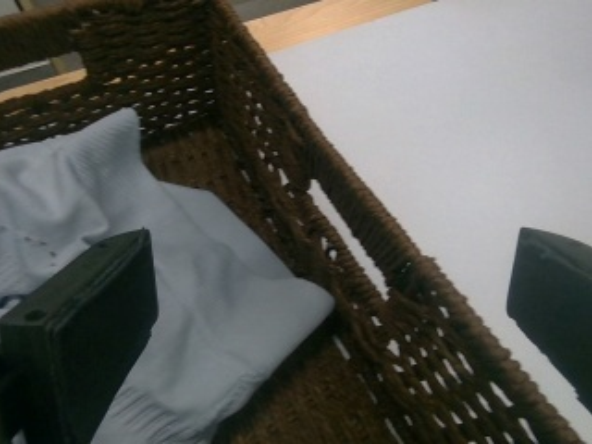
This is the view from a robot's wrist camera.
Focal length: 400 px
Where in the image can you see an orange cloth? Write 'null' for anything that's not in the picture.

null

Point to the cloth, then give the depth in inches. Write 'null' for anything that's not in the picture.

37,241, 8.5 inches

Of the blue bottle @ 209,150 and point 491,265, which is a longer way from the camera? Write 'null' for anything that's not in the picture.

null

